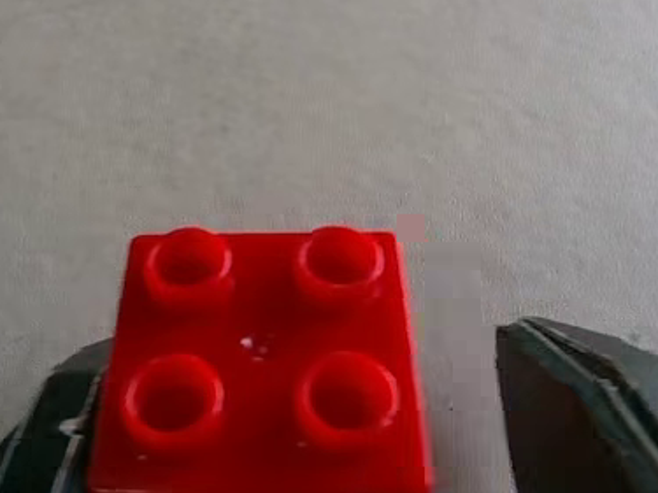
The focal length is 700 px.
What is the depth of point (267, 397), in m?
0.070
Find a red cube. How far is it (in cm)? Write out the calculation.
Location: (262, 467)
Edges: (100, 411), (423, 411)
Size in pixels = 423 - 100 = 323 px
Real size ~ 3.3 cm
Depth = focal length * real size / size in pixels = 700 * 3.3 / 323 = 7.2 cm
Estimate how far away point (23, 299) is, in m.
0.114
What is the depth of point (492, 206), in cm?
12.3
